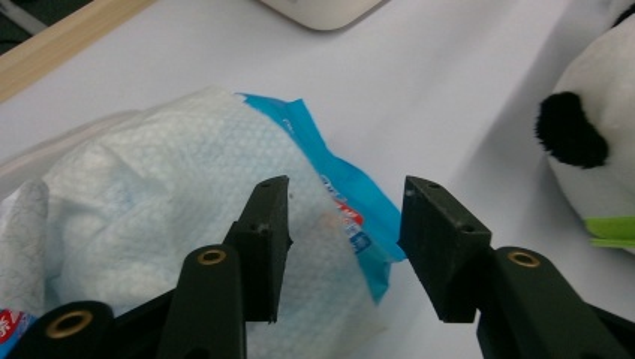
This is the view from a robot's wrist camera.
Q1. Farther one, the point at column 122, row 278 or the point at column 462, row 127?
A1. the point at column 462, row 127

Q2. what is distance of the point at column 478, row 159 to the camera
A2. 8.4 inches

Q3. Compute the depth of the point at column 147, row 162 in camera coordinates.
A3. 4.4 inches

